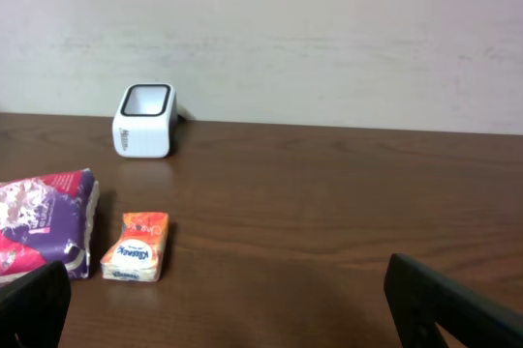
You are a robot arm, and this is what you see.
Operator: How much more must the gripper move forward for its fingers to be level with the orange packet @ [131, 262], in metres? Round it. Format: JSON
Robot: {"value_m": 0.15}
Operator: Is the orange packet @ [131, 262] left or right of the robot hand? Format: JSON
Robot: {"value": "left"}
